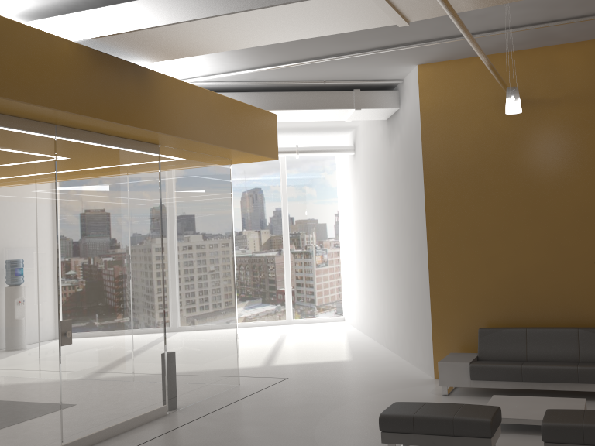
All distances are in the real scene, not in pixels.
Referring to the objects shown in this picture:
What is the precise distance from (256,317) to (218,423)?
9668 millimetres

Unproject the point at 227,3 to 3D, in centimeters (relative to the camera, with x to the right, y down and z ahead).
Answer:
(-62, -195, 609)

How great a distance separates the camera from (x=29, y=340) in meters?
6.59

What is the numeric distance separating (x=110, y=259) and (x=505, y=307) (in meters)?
5.19

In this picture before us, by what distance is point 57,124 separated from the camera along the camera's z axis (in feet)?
23.0

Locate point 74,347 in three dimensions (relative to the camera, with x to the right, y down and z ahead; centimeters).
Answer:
(-225, 126, 712)

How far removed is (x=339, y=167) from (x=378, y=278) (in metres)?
4.94

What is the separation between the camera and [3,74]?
229 inches

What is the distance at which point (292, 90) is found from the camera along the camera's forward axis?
441 inches

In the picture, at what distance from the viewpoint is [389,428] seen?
613 centimetres

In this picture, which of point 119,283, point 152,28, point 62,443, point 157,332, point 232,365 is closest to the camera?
point 152,28

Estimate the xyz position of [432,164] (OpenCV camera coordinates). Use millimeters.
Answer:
(1932, -835, 9713)

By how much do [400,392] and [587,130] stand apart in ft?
13.9

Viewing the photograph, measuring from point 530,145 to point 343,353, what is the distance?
525 centimetres

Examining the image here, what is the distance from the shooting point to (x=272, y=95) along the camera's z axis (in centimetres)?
1079

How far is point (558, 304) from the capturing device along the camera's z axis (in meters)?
8.98

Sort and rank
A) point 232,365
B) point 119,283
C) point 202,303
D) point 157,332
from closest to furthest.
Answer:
point 119,283 → point 157,332 → point 202,303 → point 232,365

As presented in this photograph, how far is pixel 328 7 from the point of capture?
5.94m

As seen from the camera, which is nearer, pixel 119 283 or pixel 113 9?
pixel 113 9

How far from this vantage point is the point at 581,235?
8.86 meters

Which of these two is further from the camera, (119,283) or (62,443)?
(119,283)

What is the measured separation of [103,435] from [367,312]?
7907 millimetres

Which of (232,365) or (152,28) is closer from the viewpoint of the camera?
(152,28)
